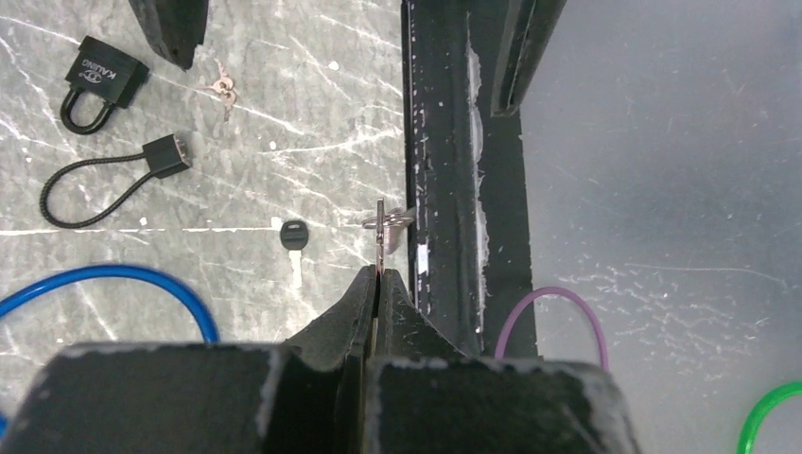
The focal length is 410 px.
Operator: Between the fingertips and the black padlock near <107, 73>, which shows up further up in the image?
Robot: the black padlock near <107, 73>
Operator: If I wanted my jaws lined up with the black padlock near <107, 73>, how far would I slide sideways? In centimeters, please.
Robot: 27.1 centimetres left
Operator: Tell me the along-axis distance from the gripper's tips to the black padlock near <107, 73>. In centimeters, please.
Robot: 27.0 centimetres
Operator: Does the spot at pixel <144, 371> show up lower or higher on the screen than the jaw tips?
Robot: lower
